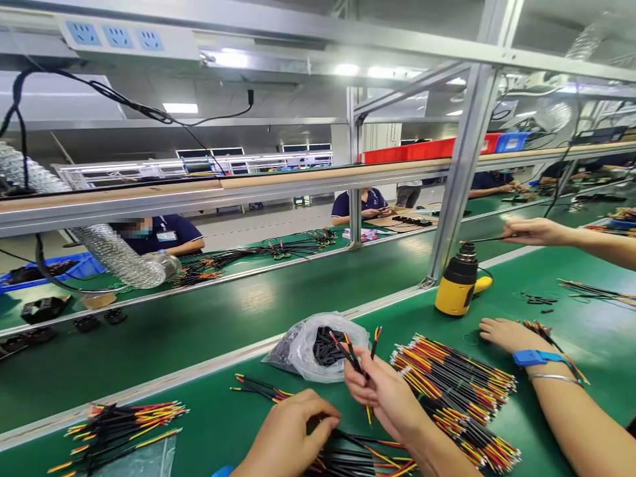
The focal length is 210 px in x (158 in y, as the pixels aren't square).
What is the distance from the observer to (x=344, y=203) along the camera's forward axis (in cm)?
147.2

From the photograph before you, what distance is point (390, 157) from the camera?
2.453 feet

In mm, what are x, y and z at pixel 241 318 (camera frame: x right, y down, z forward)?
(-280, 388, 751)

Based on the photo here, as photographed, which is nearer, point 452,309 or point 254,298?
point 452,309

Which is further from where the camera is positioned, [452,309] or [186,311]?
[186,311]

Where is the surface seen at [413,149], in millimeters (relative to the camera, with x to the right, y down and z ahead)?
(289, -360, 665)

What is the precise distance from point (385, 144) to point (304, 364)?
5.41 metres

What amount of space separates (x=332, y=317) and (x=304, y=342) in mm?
85

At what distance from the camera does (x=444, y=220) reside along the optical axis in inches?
24.22

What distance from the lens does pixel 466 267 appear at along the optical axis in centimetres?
51.5

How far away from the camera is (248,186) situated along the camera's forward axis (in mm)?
360

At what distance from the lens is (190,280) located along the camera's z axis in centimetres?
86.3

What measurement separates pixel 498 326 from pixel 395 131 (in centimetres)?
486.7

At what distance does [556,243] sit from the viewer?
1.501 feet

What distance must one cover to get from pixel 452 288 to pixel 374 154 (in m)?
0.66

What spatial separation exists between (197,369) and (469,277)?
686mm

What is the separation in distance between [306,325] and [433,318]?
0.39 m

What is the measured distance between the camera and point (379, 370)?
0.959 ft

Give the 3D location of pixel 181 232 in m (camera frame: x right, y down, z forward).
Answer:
(-0.802, -0.045, 1.187)

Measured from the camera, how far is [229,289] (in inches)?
33.57
